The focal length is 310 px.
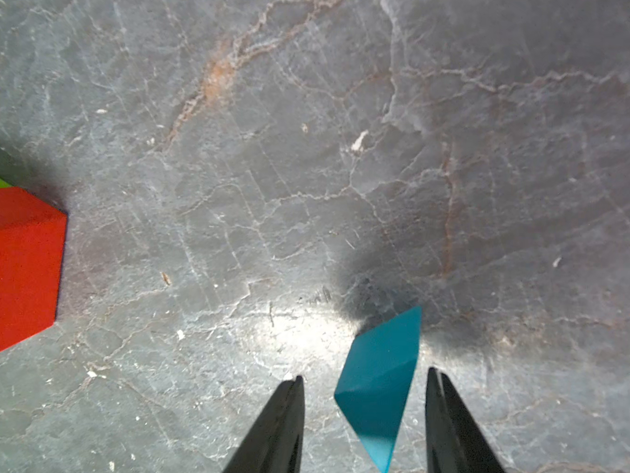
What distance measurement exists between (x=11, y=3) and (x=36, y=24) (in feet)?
0.043

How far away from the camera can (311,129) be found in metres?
0.110

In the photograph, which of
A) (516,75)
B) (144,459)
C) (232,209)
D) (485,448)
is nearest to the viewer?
(485,448)

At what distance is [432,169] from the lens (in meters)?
0.099

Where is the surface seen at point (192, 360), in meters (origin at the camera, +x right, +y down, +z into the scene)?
(-0.055, 0.053, 0.155)

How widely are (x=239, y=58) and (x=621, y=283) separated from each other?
144 mm

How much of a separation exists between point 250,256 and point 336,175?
0.156 feet

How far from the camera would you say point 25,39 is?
0.143 m

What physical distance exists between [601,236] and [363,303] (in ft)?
0.264

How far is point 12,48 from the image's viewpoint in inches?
5.75

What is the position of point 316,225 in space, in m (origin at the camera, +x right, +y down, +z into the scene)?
(0.001, -0.004, 0.118)

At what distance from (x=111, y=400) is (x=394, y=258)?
0.167m

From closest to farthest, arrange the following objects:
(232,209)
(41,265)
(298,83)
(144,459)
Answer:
(298,83) < (232,209) < (41,265) < (144,459)

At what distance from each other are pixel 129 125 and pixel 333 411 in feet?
0.451

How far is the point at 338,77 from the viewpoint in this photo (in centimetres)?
10.3

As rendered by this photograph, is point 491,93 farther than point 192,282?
No

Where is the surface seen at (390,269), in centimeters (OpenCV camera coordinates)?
(2.8, 1.1, 11.2)

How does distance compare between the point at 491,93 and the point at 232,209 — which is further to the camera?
the point at 232,209

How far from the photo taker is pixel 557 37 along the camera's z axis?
0.079 metres

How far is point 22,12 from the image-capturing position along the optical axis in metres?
0.140

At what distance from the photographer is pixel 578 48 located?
7.8 centimetres

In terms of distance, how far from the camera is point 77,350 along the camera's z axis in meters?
0.180

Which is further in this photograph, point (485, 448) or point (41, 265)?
point (41, 265)
